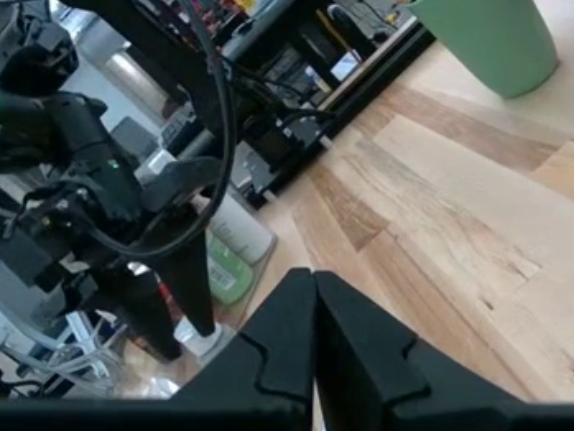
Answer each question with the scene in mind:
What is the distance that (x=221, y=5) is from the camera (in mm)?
1422

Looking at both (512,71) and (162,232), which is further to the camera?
(512,71)

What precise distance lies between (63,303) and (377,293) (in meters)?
0.236

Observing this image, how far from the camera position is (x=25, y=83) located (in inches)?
14.92

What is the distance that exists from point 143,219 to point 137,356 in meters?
0.405

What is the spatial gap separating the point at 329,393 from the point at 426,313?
0.940 feet

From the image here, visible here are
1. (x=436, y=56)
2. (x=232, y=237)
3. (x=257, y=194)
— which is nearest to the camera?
(x=232, y=237)

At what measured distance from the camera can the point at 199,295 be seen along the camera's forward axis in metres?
0.361

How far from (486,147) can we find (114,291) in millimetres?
317

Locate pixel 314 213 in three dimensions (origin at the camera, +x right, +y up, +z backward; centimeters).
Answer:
(3.1, 0.3, -60.9)

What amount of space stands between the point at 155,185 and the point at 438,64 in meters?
0.442

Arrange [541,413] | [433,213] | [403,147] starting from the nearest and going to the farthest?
[541,413]
[433,213]
[403,147]

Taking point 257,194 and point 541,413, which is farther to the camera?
point 257,194

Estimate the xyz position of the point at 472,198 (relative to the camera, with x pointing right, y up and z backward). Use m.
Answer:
(0.141, 0.013, -0.414)

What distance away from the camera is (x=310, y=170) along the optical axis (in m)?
0.720

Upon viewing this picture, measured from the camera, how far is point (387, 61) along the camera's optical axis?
0.762 m

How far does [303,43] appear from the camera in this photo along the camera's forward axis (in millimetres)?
1275

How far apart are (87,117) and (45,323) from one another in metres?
3.050

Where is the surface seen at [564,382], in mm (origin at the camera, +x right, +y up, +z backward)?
(131, -79, -260)

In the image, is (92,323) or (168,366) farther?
(92,323)

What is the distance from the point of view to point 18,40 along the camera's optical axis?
378 mm

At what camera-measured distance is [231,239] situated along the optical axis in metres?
0.626

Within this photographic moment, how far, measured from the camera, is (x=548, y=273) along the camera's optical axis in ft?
1.021
